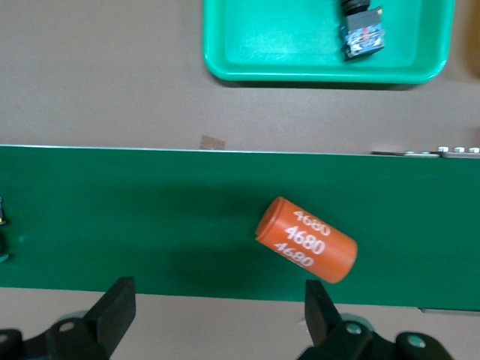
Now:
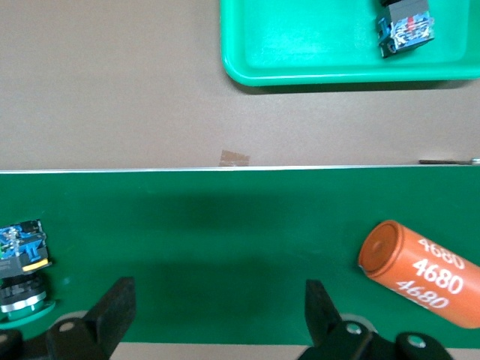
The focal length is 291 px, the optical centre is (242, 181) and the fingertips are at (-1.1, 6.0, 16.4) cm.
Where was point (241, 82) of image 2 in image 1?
[218, 76]
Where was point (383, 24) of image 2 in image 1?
[343, 31]
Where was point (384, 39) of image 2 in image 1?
[344, 45]
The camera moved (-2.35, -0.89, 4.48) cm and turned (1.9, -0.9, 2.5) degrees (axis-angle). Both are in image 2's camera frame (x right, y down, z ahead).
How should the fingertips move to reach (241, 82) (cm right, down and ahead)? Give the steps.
Match in image 1: (218, 76)
Lens distortion: small
Corrected for the turn = (218, 76) rotated by (-1.9, 0.9, -2.5) degrees = (219, 88)
Parallax in x = 219 - 241 = -22 px
Pixels from centre = 219 - 242 = -23 px
Depth = (focal length * move right - pixels from centre * move ahead) / parallax = (291 * (-2.35) - (-23) * 4.48) / (-22) = (-683.85 - (-103.04)) / (-22) = -580.81 / (-22) = 26.4 cm
Right of the camera = (x - centre x) * depth / focal length = (241 - 242) * 26.4 / 291 = -0.1 cm
Down from the camera = (y - centre y) * depth / focal length = (82 - 181) * 26.4 / 291 = -9.0 cm
From the fingertips = (right, down, depth) - fingertips = (-0.1, -9.0, 26.4) - (-1.1, 6.0, 16.4) = (1.0, -15.0, 10.0) cm
If I closed now, would that point be between the fingertips? no
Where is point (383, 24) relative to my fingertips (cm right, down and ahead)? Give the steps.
Match in image 1: (343, 31)
Lens distortion: small
Corrected for the turn = (343, 31) rotated by (-1.9, 0.9, -2.5) degrees = (340, 38)
Parallax in x = 340 - 383 = -43 px
Pixels from centre = 340 - 242 = 98 px
Depth = (focal length * move right - pixels from centre * move ahead) / parallax = (291 * (-2.35) - 98 * 4.48) / (-43) = (-683.85 - 439.04) / (-43) = -1122.89 / (-43) = 26.1 cm
Right of the camera ~ 12.8 cm
Down from the camera ~ -14.3 cm
From the fingertips = (right, down, depth) - fingertips = (12.8, -14.3, 26.1) - (-1.1, 6.0, 16.4) = (13.9, -20.3, 9.7) cm
If I closed now, would that point be between the fingertips? no
